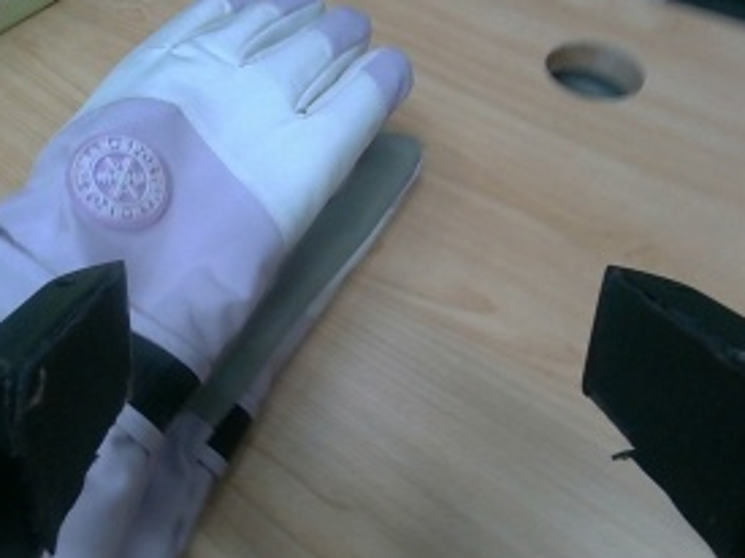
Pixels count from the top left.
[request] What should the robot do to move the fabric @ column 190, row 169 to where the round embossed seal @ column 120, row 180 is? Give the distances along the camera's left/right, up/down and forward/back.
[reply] 1.9cm to the left, then 0.5cm down, then 1.1cm back.
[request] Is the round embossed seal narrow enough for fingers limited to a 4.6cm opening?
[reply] Yes.
